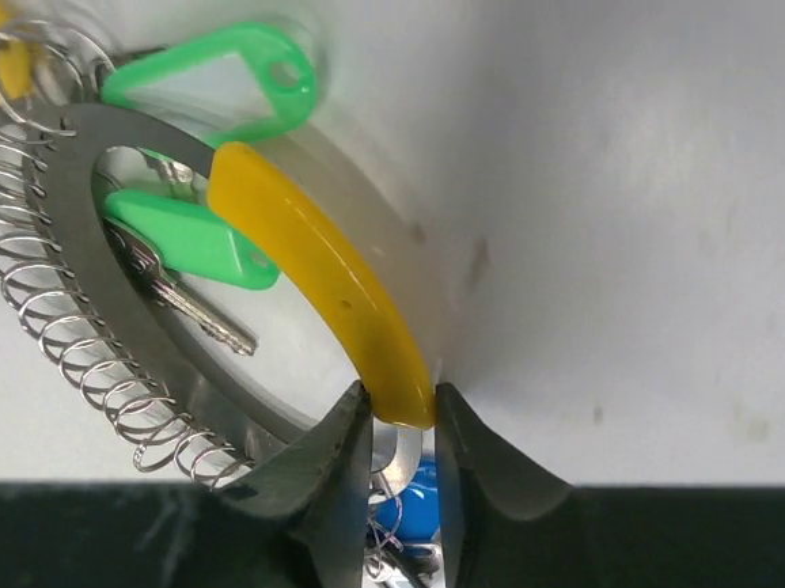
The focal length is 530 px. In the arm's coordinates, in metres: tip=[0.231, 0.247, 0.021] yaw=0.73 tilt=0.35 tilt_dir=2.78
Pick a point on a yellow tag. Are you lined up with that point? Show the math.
Yellow tag: at (14, 67)
Where the gripper would land: (404, 392)
Offset right in the picture ≈ -0.087 m
Offset up in the picture ≈ 0.082 m
Picture right, in the arm's axes = (cos(yaw), sin(yaw)) = (cos(0.73), sin(0.73)) = (0.745, 0.667)
Picture up, in the arm's axes = (-sin(yaw), cos(yaw)) = (-0.667, 0.745)
Move = offset right × picture right + offset up × picture up = -0.087 × (0.745, 0.667) + 0.082 × (-0.667, 0.745) = (-0.120, 0.003) m
Goal = tip + move = (0.231, 0.247) + (-0.120, 0.003) = (0.111, 0.250) m
Length of the move = √((-0.120)² + 0.003²) = 0.120 m
Lined up (within 0.02 m)? 0.120 ≥ 0.02, so no
